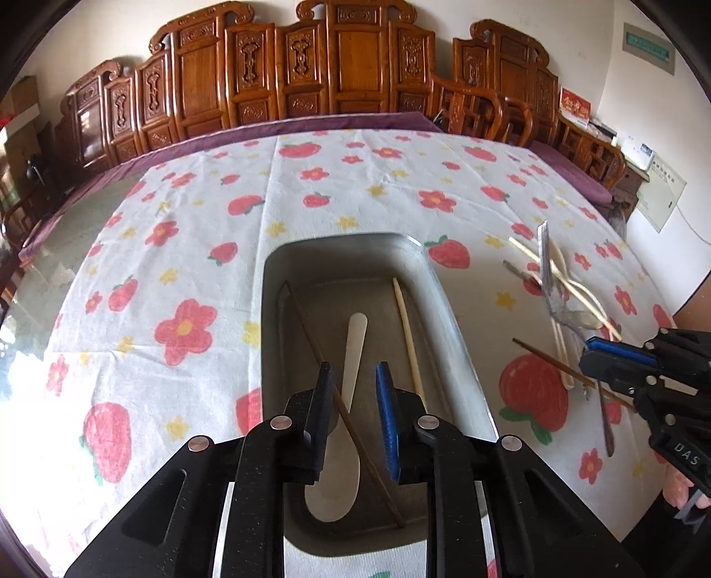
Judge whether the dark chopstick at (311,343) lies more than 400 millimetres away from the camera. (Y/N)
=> N
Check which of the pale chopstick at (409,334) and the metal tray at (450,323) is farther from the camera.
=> the pale chopstick
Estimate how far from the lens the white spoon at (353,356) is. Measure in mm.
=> 200 millimetres
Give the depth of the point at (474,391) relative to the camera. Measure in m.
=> 0.143 metres
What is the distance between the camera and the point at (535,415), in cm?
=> 17.7 centimetres
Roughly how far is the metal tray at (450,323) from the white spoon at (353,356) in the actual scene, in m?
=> 0.075 metres
